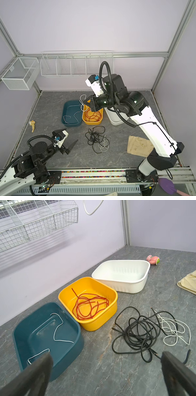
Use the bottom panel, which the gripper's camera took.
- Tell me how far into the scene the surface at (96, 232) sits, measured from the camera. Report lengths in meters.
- Roughly 0.711 meters.
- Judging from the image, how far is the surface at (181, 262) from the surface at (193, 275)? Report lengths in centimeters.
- About 13.0 centimeters apart.
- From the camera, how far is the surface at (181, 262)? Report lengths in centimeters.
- Its depth is about 50.5 centimeters.
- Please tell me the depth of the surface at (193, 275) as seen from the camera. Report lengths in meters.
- 0.405 meters, roughly.
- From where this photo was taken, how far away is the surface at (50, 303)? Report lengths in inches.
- Around 17.4 inches.
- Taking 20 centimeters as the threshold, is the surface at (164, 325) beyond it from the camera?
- yes
